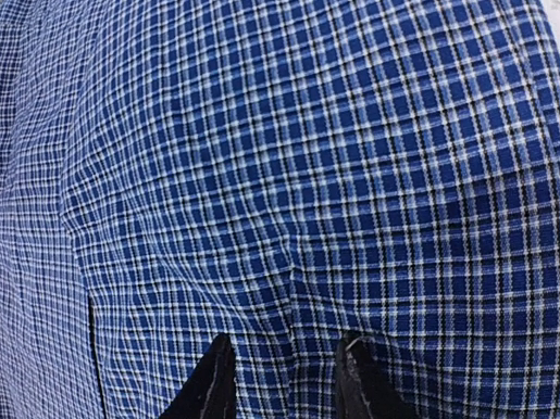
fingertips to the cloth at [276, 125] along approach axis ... 3.8 centimeters
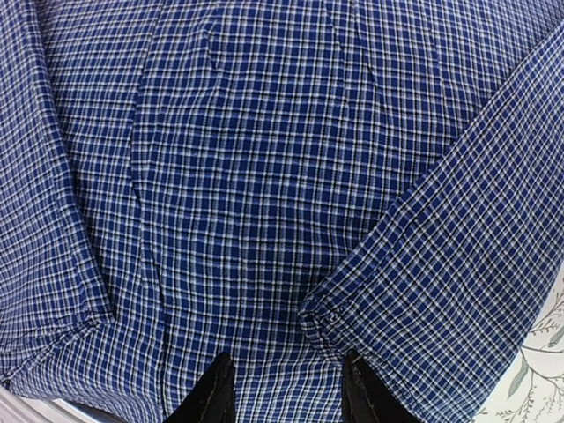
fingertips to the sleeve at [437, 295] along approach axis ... 3.0 centimeters
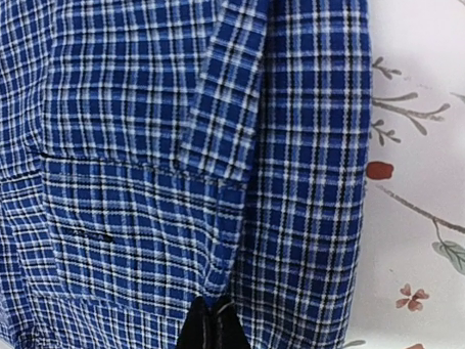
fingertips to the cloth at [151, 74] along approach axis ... 2.9 centimeters
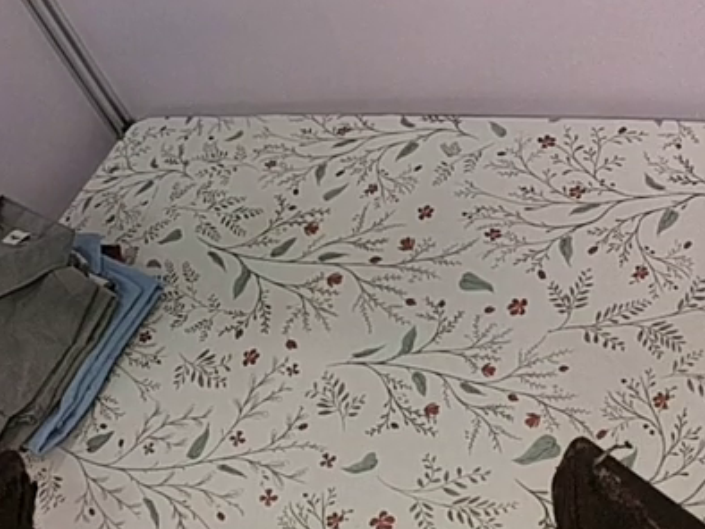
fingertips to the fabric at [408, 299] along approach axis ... 35.4 centimeters
